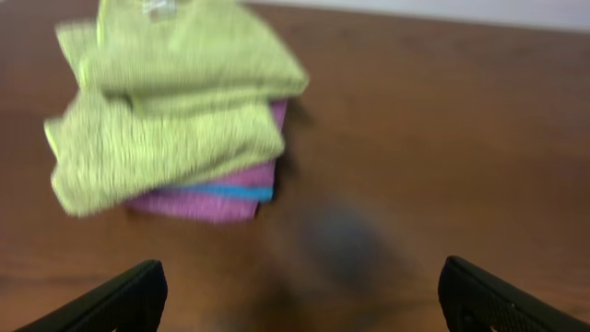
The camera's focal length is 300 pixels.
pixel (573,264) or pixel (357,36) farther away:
pixel (357,36)
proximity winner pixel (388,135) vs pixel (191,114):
pixel (191,114)
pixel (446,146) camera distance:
35.8 cm
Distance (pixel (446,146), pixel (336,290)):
22.3 cm
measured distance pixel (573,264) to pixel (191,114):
36.1 cm
